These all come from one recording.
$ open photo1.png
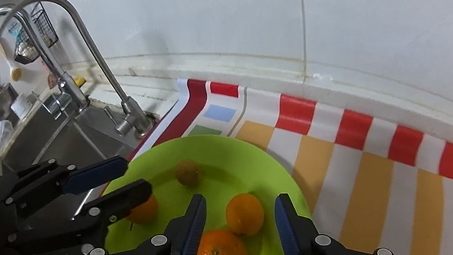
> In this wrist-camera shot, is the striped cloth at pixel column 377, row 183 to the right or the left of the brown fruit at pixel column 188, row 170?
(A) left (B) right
(B)
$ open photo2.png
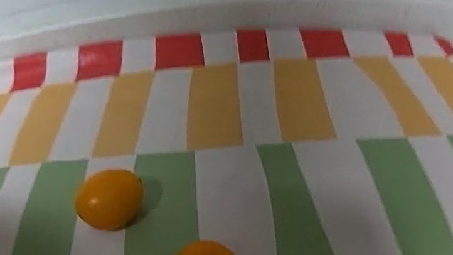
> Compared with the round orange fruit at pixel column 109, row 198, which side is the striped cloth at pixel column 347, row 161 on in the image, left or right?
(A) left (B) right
(B)
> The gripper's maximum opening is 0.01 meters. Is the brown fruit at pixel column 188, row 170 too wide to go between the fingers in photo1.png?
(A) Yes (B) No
(A)
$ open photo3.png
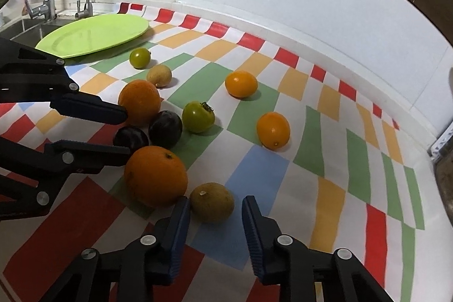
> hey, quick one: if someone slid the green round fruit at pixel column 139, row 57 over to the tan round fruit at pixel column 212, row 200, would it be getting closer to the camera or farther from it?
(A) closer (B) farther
(A)
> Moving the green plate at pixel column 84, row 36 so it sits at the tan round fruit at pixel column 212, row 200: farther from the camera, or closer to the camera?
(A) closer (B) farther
(A)
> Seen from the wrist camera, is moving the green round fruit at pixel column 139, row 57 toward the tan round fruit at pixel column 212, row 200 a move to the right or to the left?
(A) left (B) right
(B)
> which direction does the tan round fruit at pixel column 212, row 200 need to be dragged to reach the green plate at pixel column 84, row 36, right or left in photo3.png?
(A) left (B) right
(A)
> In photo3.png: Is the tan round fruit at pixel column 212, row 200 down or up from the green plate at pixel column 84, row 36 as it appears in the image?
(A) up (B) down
(B)
